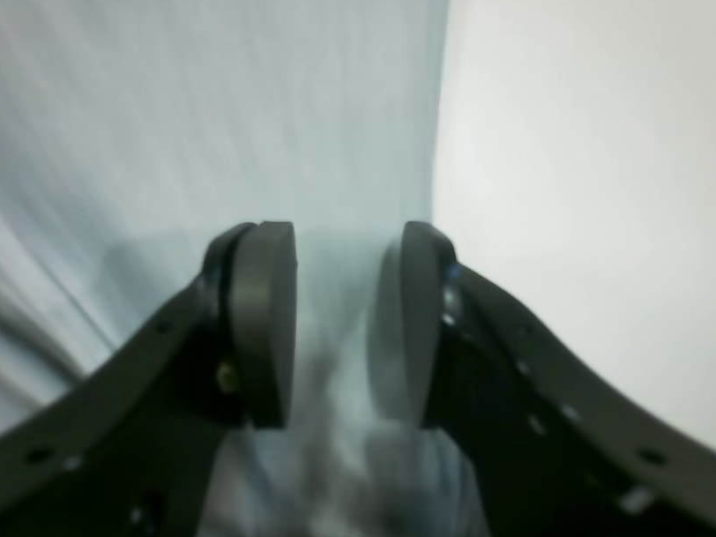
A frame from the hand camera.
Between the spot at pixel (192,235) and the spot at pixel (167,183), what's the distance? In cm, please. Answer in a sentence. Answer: My estimate is 1.5 centimetres.
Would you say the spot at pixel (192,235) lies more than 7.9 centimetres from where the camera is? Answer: yes
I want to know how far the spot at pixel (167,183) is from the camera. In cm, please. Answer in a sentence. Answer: That's 13.1 centimetres.
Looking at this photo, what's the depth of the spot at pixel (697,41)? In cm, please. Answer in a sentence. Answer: The depth is 14.0 centimetres.
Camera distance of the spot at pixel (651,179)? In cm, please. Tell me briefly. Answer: Roughly 14.1 centimetres from the viewpoint.
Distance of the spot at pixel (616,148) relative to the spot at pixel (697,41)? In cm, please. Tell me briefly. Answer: About 4.0 centimetres apart.
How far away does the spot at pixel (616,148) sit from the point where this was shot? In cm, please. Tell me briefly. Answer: Somewhere near 13.9 centimetres.
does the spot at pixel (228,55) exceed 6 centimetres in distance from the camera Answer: yes
